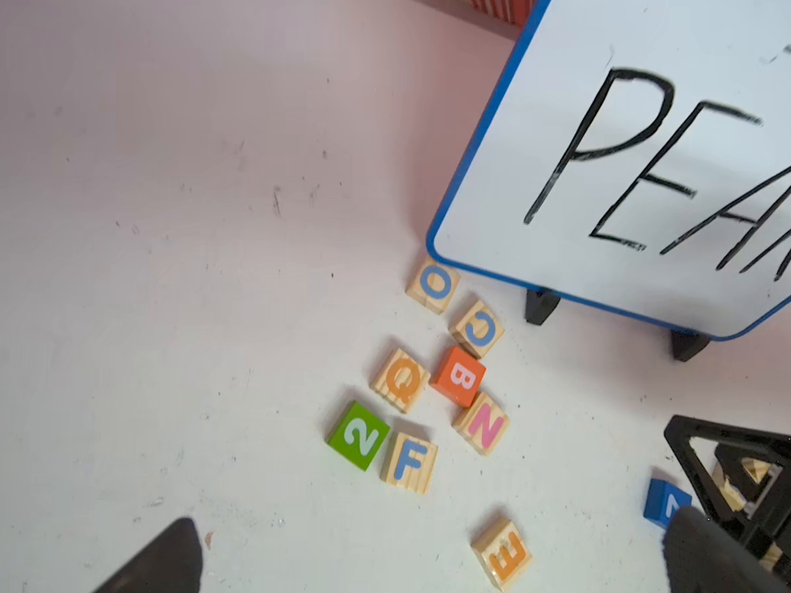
In a horizontally flipped, selfie-style version of this photo, is the whiteboard at <712, 133> on the left or right?
Answer:
left
Splitting the picture with one vertical line so the block at <357, 435> and the plain blue cube at <659, 502> land on different sides, which side gets the plain blue cube at <659, 502>: right or left?
Answer:
right
Would it be wrong to say the whiteboard at <712, 133> is in the right half of the picture?
Answer:
no
Approaching the plain blue cube at <659, 502> to sweep it apart from the block at <357, 435>: come at it from the right or left, in camera terms?
Answer:
left
